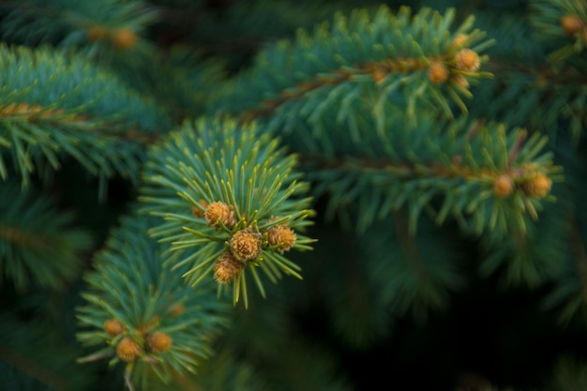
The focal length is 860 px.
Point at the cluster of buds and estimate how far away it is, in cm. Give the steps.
Pixel: (242, 240)
Opposite edges: (194, 215), (290, 248)
Span in pixels = √((290 - 194)² + (248 - 215)²) = 102 px
True span ≈ 3.0 cm
Distance = focal length · true span / span in pixels = 860 · 3.0 / 102 = 25.3 cm
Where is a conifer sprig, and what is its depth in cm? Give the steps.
Pixel: (360, 67)
Opposite edges: (214, 104), (489, 42)
Span in pixels = √((489 - 214)² + (104 - 42)²) = 282 px
True span ≈ 10.5 cm
Distance = focal length · true span / span in pixels = 860 · 10.5 / 282 = 32.0 cm
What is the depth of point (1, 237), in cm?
34.1
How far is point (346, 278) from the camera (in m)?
0.423
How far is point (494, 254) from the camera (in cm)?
38.5
